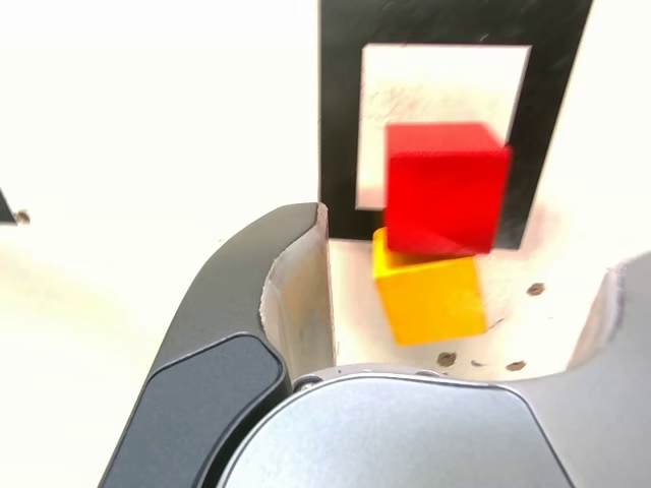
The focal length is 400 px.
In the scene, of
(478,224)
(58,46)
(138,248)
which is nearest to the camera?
(478,224)

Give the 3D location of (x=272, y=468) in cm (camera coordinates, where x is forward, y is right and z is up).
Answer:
(5.1, -0.7, -2.9)

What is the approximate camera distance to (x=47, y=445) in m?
0.341

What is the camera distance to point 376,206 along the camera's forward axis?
0.621 ft

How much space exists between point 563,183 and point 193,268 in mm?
188

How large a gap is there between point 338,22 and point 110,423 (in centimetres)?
32.7

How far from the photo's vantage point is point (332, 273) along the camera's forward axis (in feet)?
0.696

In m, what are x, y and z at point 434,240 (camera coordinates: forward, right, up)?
(0.150, 0.042, 0.002)

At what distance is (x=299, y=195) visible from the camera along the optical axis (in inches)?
7.52

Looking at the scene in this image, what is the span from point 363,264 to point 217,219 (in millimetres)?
79

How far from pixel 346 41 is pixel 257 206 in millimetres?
85

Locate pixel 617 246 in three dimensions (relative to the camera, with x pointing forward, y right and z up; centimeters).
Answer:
(18.4, 13.9, -0.1)

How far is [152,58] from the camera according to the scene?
16.6cm

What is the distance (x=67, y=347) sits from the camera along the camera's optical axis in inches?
10.61

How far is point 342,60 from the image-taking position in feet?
0.519

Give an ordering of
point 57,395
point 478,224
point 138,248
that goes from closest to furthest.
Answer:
point 478,224
point 138,248
point 57,395

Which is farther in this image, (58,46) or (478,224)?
(58,46)

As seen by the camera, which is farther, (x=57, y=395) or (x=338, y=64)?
(x=57, y=395)

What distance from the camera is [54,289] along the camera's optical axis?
0.797 feet

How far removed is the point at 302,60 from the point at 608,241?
6.35 inches

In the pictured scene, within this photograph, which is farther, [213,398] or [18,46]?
[18,46]

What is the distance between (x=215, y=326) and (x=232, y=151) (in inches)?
4.88

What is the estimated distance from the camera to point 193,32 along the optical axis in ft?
0.522
